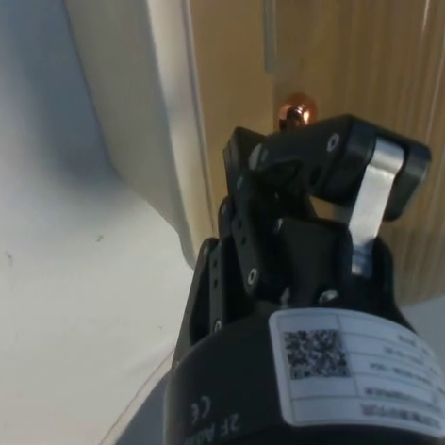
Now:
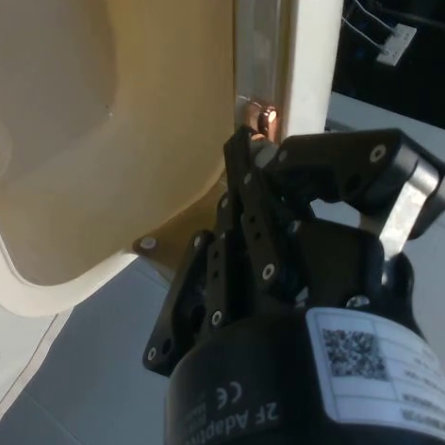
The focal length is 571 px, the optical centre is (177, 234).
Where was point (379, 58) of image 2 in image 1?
out of view
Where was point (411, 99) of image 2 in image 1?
out of view
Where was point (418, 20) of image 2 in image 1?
out of view
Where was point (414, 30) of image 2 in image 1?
out of view
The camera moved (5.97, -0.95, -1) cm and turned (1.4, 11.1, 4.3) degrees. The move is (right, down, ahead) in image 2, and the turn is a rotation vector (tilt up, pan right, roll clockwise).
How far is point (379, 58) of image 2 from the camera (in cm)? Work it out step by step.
Match in image 1: out of view, so can't triangulate
Depth by eye ≈ 229.4 cm
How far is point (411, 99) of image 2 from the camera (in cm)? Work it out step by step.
Match in image 1: out of view, so can't triangulate
Depth by eye ≈ 222.2 cm
